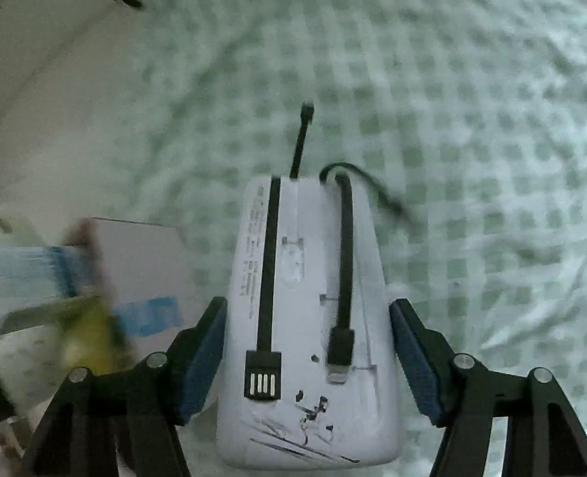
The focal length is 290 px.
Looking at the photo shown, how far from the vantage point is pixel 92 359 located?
0.138 metres

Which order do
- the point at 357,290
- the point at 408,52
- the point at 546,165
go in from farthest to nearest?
the point at 408,52
the point at 546,165
the point at 357,290

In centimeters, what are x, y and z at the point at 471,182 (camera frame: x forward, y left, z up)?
(16.7, -12.0, 3.7)

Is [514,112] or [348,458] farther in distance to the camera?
[514,112]

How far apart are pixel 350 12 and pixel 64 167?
39.0cm

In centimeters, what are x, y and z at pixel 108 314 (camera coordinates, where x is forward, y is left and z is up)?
(15.9, 12.2, -5.0)

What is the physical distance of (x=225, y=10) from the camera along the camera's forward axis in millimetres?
227

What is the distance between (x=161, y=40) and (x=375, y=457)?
38.9 cm

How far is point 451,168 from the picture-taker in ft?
0.564

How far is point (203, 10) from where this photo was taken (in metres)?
0.235

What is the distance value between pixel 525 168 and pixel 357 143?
0.127 metres

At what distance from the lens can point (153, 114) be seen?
24.2 centimetres

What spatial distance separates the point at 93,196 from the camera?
26.4 cm

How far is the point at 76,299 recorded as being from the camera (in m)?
0.151

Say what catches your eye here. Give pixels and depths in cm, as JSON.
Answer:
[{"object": "white power bank", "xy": [308, 329], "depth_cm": 10.1}, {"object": "green checked cloth", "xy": [480, 141], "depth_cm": 16.6}]

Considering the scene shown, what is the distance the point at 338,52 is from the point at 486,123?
0.127 meters

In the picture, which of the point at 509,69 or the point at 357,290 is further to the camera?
the point at 509,69

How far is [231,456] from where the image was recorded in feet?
0.242
